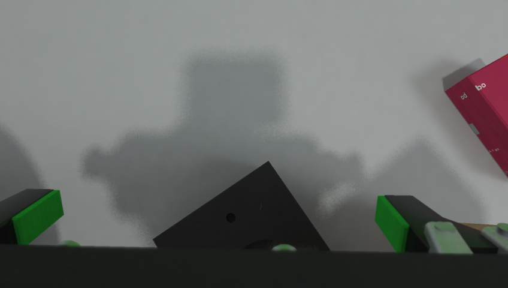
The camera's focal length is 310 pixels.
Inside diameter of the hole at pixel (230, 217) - 5 mm
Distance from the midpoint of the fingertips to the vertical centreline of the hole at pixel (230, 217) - 6 mm
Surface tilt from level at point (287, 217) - 0°
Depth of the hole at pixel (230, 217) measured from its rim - 7 mm
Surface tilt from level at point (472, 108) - 90°
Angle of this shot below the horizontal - 78°
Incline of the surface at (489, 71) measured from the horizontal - 0°
